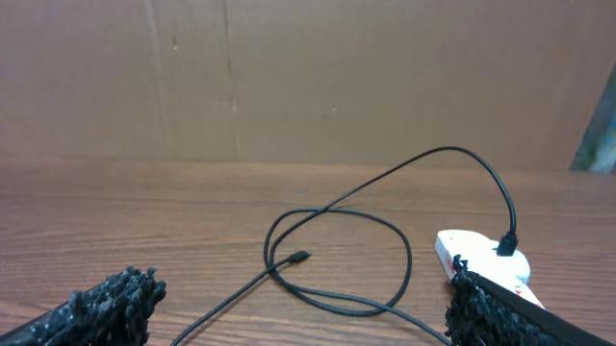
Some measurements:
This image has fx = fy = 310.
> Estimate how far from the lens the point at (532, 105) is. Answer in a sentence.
I'd estimate 56.8 centimetres.
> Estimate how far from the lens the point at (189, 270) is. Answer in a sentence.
I'd estimate 36.1 centimetres.
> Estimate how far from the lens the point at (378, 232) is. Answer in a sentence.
I'd estimate 42.7 centimetres.
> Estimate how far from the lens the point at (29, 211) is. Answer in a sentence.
I'd estimate 47.3 centimetres.
